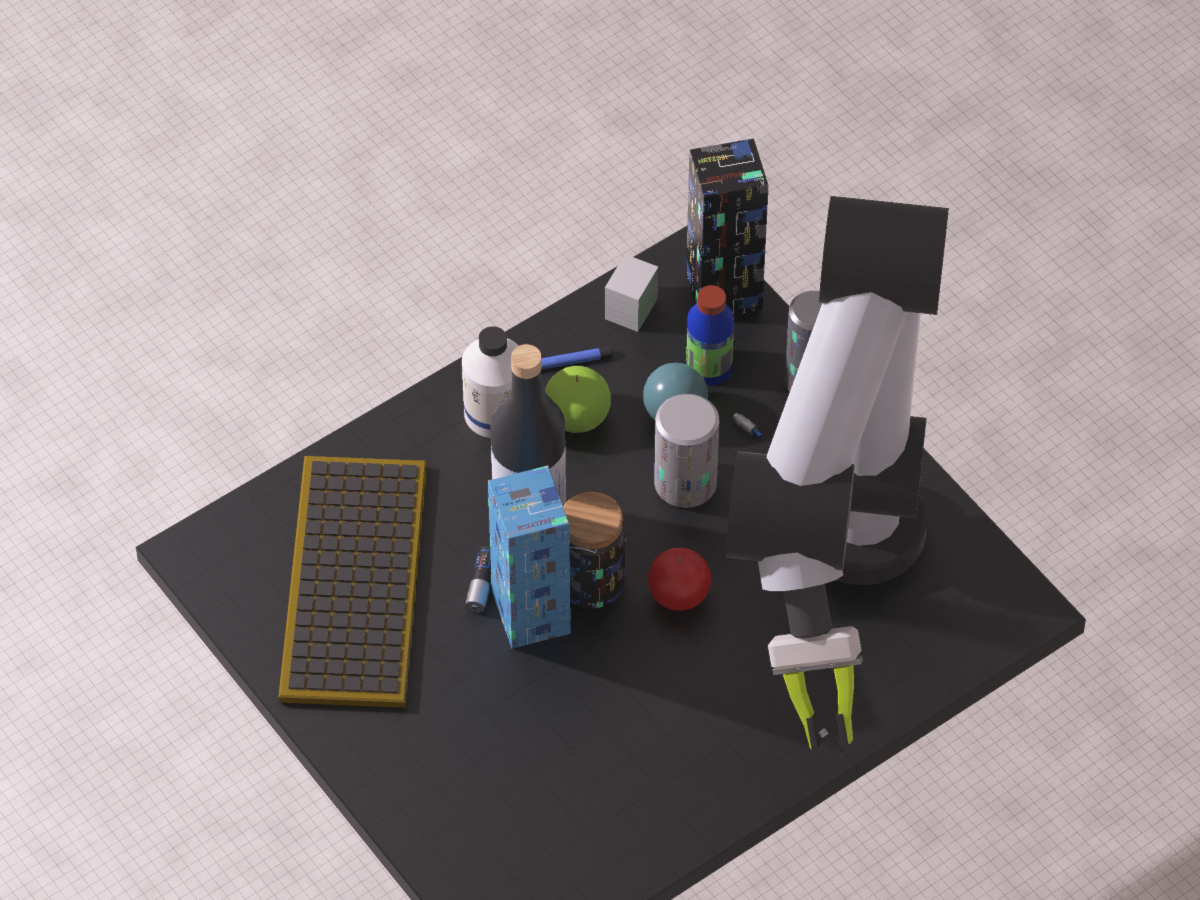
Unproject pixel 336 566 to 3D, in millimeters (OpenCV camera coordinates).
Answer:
(-274, 121, 4530)

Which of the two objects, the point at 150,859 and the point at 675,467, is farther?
the point at 150,859

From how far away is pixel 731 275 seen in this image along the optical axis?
4.675 meters

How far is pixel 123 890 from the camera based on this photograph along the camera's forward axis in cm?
527.8

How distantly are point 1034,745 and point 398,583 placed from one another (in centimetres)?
117.7

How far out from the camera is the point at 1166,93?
599.7 cm

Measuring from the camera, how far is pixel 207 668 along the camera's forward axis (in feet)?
17.915

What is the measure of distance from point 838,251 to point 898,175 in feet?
5.924

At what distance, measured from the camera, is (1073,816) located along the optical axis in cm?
533.7

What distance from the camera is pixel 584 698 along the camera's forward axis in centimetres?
445.4

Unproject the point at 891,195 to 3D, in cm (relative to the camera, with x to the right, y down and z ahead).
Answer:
(39.5, -34.5, 589.4)

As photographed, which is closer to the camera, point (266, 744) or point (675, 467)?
point (675, 467)

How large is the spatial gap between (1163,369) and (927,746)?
0.669m

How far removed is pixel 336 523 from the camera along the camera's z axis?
4.557 metres

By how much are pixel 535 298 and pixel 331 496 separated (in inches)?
49.53

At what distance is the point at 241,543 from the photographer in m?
4.563

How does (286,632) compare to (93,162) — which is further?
(93,162)
